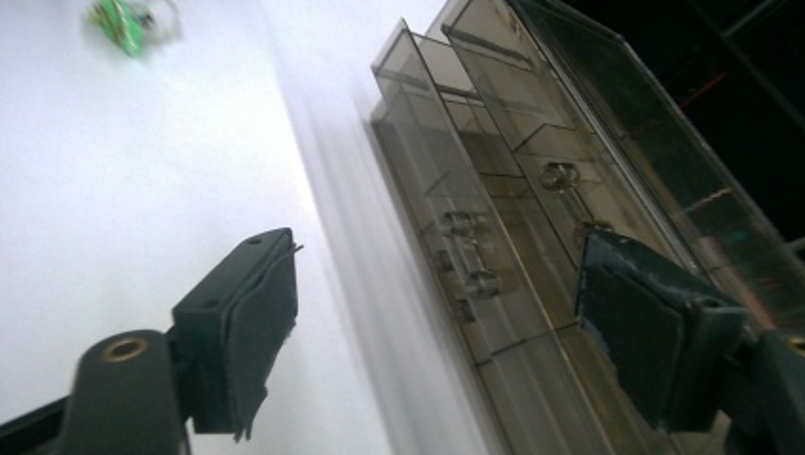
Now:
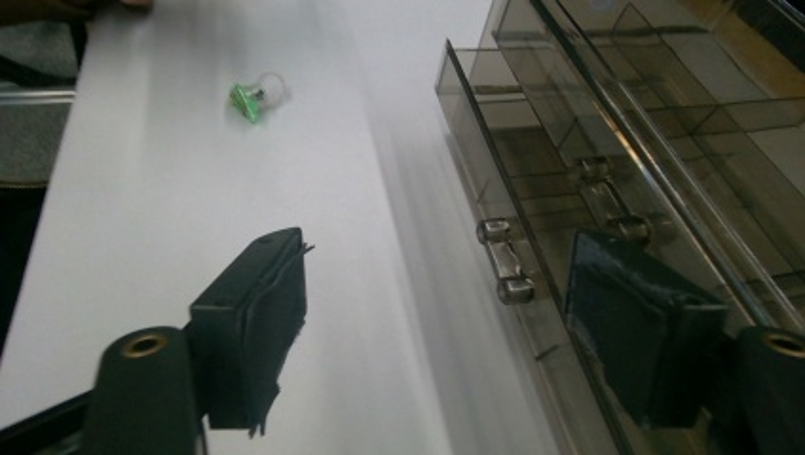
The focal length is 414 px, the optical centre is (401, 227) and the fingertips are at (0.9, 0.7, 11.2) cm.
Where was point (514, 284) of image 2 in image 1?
[485, 279]
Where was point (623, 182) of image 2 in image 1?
[588, 190]
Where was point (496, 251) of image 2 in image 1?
[461, 245]
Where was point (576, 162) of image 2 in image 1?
[548, 165]
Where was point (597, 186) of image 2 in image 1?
[565, 191]
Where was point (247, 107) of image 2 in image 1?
[126, 31]
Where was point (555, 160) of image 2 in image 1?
[493, 163]
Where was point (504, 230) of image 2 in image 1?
[468, 225]
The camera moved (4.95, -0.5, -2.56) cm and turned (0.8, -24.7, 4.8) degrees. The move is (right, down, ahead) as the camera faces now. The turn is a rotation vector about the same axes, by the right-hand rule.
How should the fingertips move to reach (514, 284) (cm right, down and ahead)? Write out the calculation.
Match in image 1: (485, 279)
Lens distortion: small
With the camera's turn undone = (485, 279) rotated by (-0.8, 24.7, -4.8) degrees = (710, 279)
Disparity in x = 710 - 514 = 196 px
Pixels from centre = 710 - 401 = 309 px
Depth = (focal length * move right - pixels from centre * move ahead) / disparity = (414 * 4.95 - 309 * (-2.56)) / 196 = (2049.3 - (-791.04)) / 196 = 2840.34 / 196 = 14.5 cm
Right of the camera = (x - centre x) * depth / focal length = (514 - 401) * 14.5 / 414 = 4.0 cm
Down from the camera = (y - centre y) * depth / focal length = (284 - 227) * 14.5 / 414 = 2.0 cm
Offset = (right, down, depth) - fingertips = (4.0, 2.0, 14.5) - (0.9, 0.7, 11.2) = (3.1, 1.3, 3.3) cm
Between the fingers? no
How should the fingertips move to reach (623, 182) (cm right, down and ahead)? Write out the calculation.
Match in image 1: (588, 190)
Lens distortion: small
With the camera's turn undone = (588, 190) rotated by (-0.8, 24.7, -4.8) degrees = (870, 152)
Disparity in x = 870 - 623 = 247 px
Pixels from centre = 870 - 401 = 469 px
Depth = (focal length * move right - pixels from centre * move ahead) / disparity = (414 * 4.95 - 469 * (-2.56)) / 247 = (2049.3 - (-1200.64)) / 247 = 3249.94 / 247 = 13.2 cm
Right of the camera = (x - centre x) * depth / focal length = (623 - 401) * 13.2 / 414 = 7.1 cm
Down from the camera = (y - centre y) * depth / focal length = (182 - 227) * 13.2 / 414 = -1.4 cm
Offset = (right, down, depth) - fingertips = (7.1, -1.4, 13.2) - (0.9, 0.7, 11.2) = (6.2, -2.1, 2.0) cm
Between the fingers? no
